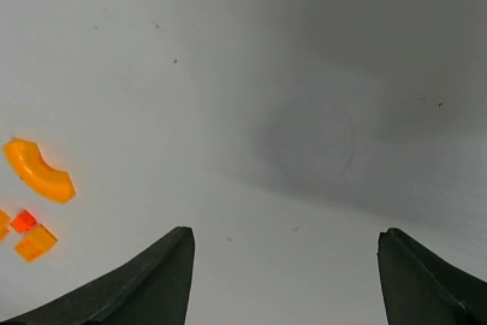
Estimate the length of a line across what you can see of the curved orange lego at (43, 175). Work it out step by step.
Real size ≈ 4.4 cm
Endpoints: (8, 143), (69, 199)
Size in pixels = √((69 - 8)² + (199 - 143)²) = 83 px
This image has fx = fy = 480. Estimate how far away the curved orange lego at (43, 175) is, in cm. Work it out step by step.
Depth = focal length × real size / size in pixels = 480 × 4.4 / 83 = 25.4 cm
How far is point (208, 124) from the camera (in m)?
0.198
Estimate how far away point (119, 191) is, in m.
0.250
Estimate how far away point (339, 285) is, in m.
0.226
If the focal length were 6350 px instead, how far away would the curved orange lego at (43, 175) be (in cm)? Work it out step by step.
Depth = focal length × real size / size in pixels = 6350 × 4.4 / 83 = 336.6 cm
